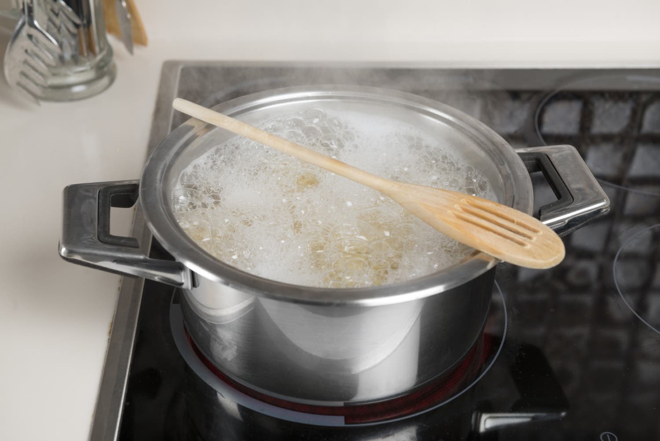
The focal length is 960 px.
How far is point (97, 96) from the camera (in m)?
0.93
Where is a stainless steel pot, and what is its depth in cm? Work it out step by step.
Position in the image: (309, 316)
Endpoints: (64, 257), (606, 209)
Span in the image = sqrt((606 - 64)^2 + (257 - 209)^2) = 544 px
Actual span: about 34.7 cm
Depth = focal length * actual span / span in the image = 960 * 34.7 / 544 = 61.2 cm
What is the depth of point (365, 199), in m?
0.70
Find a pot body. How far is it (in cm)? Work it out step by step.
Position in the image: (337, 342)
Endpoints: (195, 342), (480, 335)
Span in the image = sqrt((480 - 195)^2 + (342 - 335)^2) = 285 px
Actual span: about 18.0 cm
Depth = focal length * actual span / span in the image = 960 * 18.0 / 285 = 60.6 cm
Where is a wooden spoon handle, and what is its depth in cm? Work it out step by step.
Position in the image: (282, 145)
Endpoints: (174, 101), (389, 187)
Span in the image = sqrt((389 - 174)^2 + (187 - 101)^2) = 232 px
Actual span: about 16.2 cm
Depth = focal length * actual span / span in the image = 960 * 16.2 / 232 = 67.0 cm
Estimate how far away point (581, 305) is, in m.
0.71
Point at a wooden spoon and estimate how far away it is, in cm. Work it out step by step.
Position in the image: (426, 201)
Endpoints: (172, 103), (563, 257)
Span in the image = sqrt((563 - 172)^2 + (257 - 103)^2) = 420 px
Actual span: about 26.7 cm
Depth = focal length * actual span / span in the image = 960 * 26.7 / 420 = 61.0 cm
